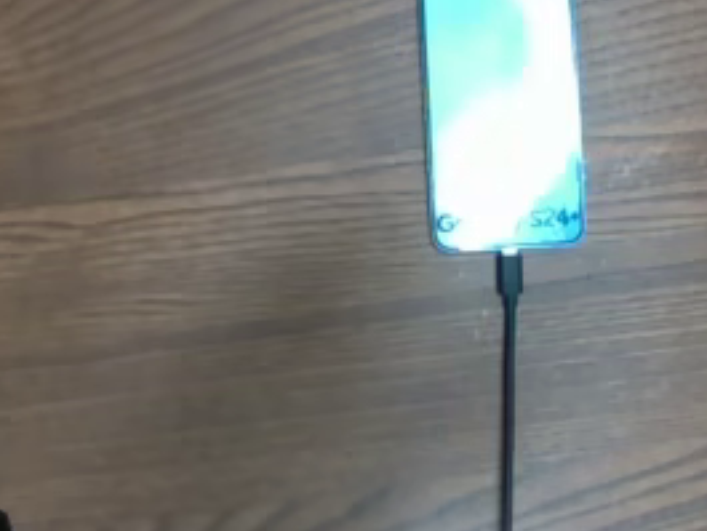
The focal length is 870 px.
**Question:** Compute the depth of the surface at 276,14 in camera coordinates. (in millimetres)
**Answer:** About 433 millimetres from the camera.

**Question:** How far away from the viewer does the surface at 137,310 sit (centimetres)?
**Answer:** Depth: 44.3 centimetres.

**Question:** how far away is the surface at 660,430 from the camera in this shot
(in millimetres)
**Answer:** Somewhere near 426 millimetres.

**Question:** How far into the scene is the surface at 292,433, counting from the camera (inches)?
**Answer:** It's roughly 17.3 inches from the lens.

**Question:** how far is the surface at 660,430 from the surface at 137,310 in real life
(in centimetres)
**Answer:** Straight line: 26.8 centimetres.

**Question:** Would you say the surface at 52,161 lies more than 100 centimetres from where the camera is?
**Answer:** no

